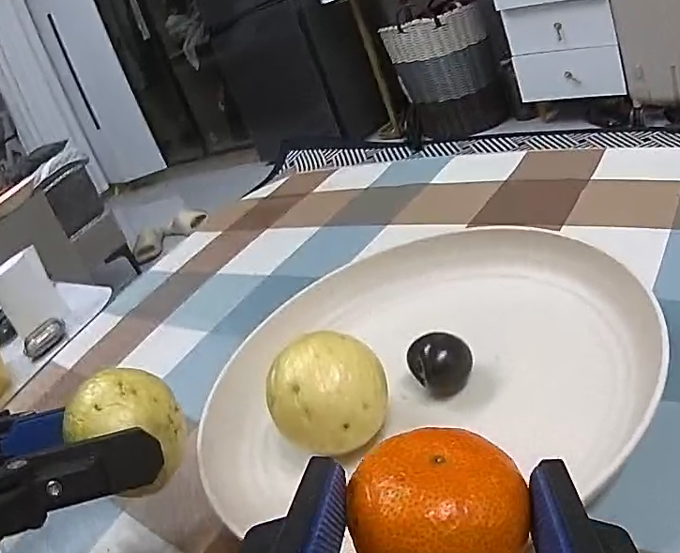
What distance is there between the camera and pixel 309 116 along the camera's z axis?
2360 mm

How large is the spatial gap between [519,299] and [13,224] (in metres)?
1.399

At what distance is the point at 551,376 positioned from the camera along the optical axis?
0.229 metres

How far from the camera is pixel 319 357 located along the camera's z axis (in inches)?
8.73

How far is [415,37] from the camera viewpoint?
1.928 metres

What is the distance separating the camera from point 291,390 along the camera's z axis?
0.219 meters

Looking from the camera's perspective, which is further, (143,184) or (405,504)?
(143,184)

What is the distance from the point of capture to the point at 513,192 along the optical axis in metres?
0.402

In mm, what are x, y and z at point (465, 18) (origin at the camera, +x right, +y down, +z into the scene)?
(417, -942, 1901)

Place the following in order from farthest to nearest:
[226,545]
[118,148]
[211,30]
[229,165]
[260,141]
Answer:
[118,148], [229,165], [260,141], [211,30], [226,545]

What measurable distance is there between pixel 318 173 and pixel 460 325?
365mm

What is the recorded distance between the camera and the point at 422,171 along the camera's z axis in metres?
0.502

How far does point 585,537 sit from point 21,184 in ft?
5.232

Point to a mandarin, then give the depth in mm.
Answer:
(439, 514), 107 mm

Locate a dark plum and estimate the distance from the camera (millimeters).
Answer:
(439, 363), 234 millimeters

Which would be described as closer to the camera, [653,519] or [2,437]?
[653,519]

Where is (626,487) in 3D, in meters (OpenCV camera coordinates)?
(0.099, 0.073, 0.173)

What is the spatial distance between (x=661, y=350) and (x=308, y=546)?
15.7 centimetres

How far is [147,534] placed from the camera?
24.8 centimetres
